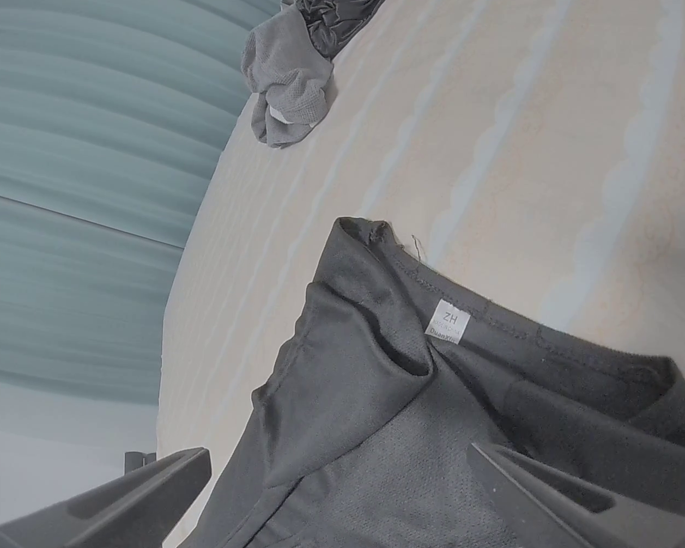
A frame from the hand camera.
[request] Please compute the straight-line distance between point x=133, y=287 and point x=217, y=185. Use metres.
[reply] 1.085
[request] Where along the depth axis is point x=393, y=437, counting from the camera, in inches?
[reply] 5.1
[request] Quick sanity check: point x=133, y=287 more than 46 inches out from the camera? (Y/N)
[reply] Y.
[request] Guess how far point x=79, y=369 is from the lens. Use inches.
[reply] 63.2
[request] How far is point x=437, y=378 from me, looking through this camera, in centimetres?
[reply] 12.3
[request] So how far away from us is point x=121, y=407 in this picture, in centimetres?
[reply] 193.1
